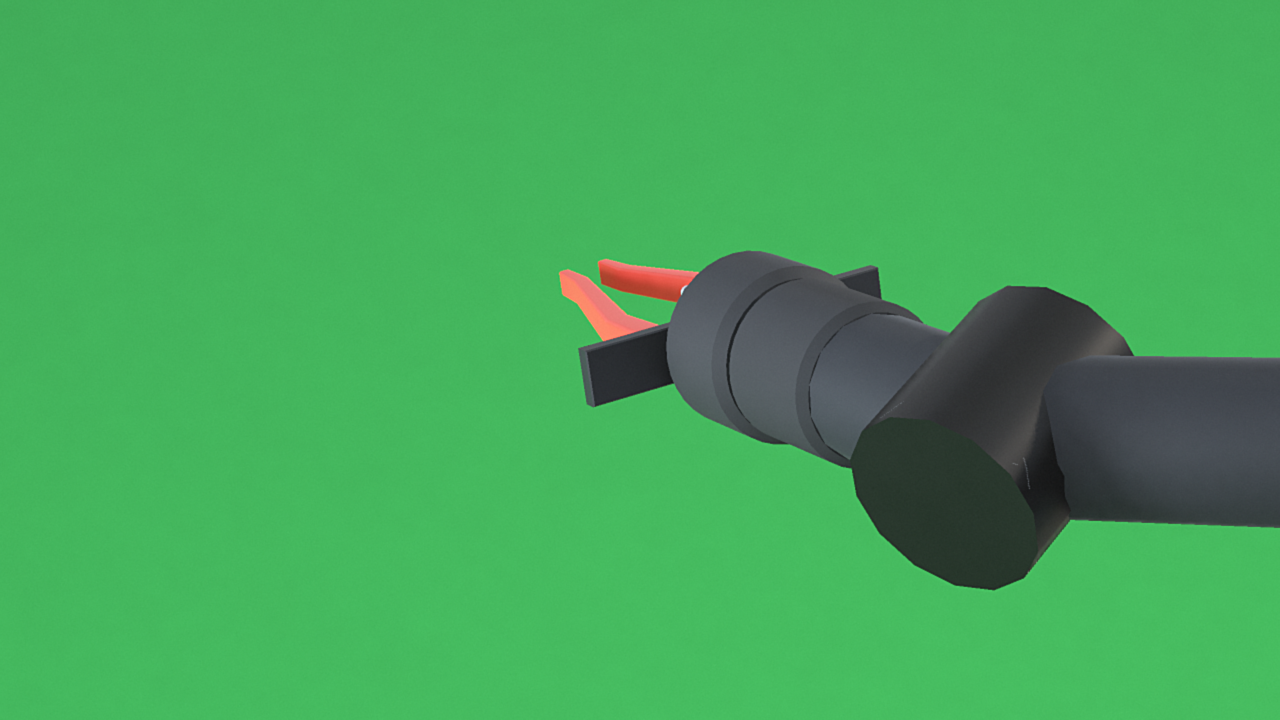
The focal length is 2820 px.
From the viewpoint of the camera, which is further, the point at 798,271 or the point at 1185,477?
the point at 798,271

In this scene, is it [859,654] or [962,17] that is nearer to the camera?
[859,654]

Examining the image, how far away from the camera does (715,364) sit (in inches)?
36.38

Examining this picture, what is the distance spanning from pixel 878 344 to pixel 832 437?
36mm

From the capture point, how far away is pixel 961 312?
2.974 metres

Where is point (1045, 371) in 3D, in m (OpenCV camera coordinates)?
(0.117, 0.003, 0.811)

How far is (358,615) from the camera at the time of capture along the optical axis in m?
2.672

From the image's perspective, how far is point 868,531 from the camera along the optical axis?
9.012 ft

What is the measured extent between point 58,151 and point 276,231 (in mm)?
294

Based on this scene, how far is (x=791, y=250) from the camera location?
119.95 inches

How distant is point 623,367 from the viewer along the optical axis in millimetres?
949

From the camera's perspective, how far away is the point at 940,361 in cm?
82.0

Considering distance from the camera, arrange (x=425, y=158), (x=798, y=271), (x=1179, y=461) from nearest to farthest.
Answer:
(x=1179, y=461)
(x=798, y=271)
(x=425, y=158)

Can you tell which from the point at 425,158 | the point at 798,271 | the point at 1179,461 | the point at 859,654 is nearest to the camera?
the point at 1179,461

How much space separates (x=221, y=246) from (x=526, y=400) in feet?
1.362

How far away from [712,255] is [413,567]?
54.0 cm

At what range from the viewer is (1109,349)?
824 mm

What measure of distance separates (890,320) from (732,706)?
1744 mm

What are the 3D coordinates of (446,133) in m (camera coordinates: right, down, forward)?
(-0.220, -0.257, 3.195)

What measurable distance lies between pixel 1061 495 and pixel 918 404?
0.048 meters

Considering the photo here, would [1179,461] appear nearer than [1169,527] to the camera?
Yes

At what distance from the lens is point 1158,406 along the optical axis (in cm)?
79.1

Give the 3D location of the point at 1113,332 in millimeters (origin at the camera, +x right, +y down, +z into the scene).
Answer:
(139, -8, 827)
